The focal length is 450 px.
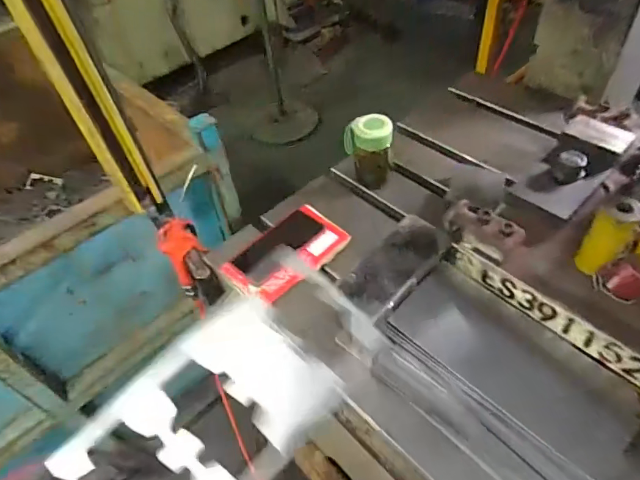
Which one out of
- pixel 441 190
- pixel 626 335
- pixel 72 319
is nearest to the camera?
pixel 626 335

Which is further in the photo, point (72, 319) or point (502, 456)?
point (72, 319)

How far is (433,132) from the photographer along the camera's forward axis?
1.114 m

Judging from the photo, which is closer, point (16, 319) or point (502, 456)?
point (502, 456)

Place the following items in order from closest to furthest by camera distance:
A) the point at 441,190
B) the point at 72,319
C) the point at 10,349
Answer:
the point at 441,190
the point at 10,349
the point at 72,319

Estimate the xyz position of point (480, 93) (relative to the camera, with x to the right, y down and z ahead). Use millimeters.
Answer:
(477, -435, 1349)

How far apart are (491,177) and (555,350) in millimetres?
383

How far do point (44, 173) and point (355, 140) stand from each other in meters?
1.514

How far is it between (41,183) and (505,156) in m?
1.714

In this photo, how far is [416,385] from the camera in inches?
22.85

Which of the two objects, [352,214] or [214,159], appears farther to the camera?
[214,159]

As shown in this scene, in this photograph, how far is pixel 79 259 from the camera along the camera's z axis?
0.981m

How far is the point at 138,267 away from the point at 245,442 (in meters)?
0.811

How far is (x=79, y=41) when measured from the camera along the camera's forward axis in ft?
1.814

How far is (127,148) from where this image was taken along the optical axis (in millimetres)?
661

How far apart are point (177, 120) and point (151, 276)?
1.282 feet

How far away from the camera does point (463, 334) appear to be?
0.579 m

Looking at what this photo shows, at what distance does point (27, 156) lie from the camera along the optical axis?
175.3cm

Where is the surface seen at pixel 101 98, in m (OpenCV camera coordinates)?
(-0.288, -0.187, 0.599)

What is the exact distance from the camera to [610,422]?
0.522 meters

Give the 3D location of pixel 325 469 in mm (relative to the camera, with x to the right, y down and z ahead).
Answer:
(15, 611, 1213)

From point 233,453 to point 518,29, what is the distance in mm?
1212

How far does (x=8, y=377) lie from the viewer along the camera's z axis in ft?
3.016
